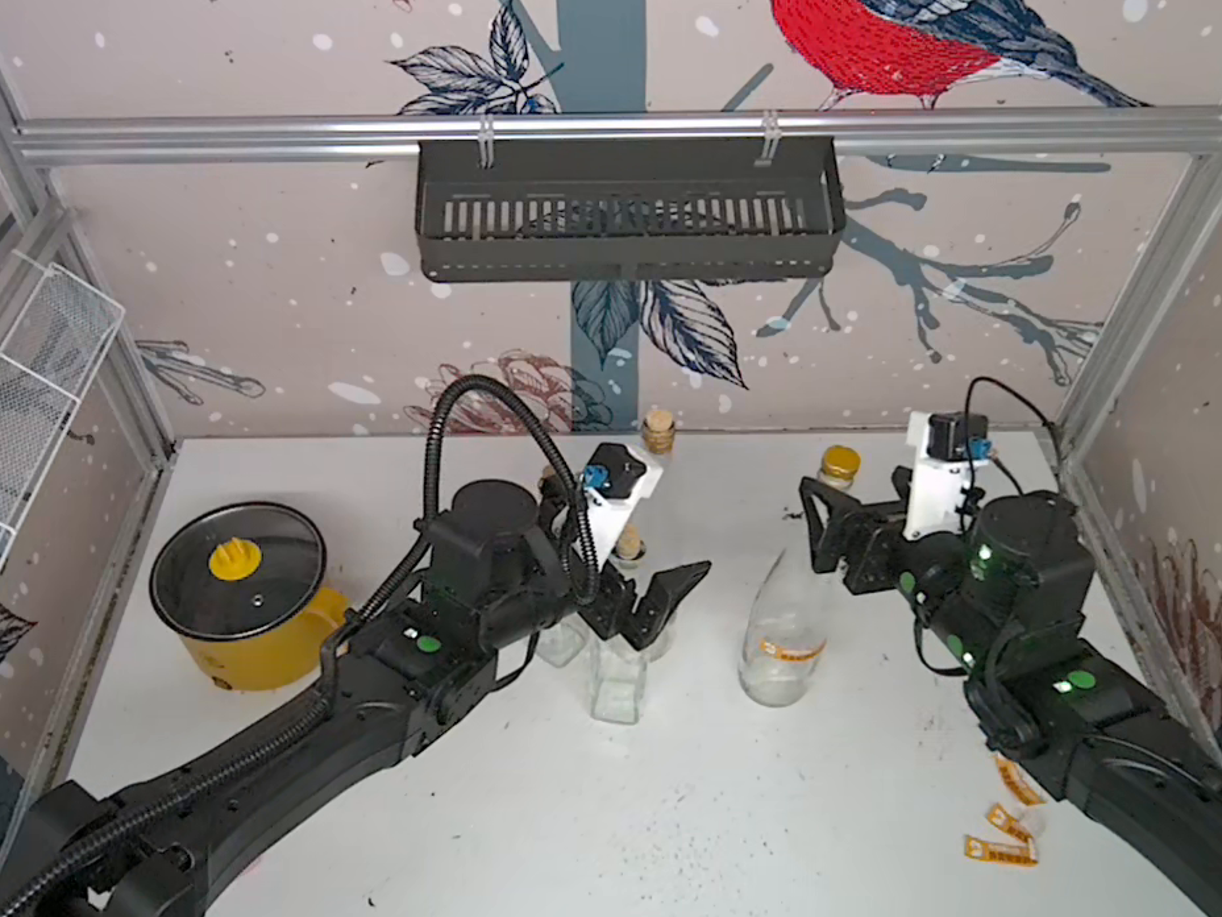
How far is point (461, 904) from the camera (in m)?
0.873
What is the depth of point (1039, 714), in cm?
57.0
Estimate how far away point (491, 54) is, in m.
0.918
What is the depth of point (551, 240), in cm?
106.9
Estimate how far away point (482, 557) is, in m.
0.594
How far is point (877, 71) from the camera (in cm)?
93.1
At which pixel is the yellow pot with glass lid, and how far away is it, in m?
(244, 593), 0.924 m
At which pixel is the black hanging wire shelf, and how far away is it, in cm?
(481, 219), 94.9 cm
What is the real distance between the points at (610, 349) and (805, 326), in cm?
23.7
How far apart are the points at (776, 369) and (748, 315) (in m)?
0.092
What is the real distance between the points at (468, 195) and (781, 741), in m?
0.632
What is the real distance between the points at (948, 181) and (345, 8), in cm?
63.1
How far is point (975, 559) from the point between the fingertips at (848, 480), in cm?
19.3
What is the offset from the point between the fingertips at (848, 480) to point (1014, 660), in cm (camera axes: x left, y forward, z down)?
-4.9, -18.4, 12.0
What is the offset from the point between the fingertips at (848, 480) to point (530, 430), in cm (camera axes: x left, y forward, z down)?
25.5, -14.2, -2.8
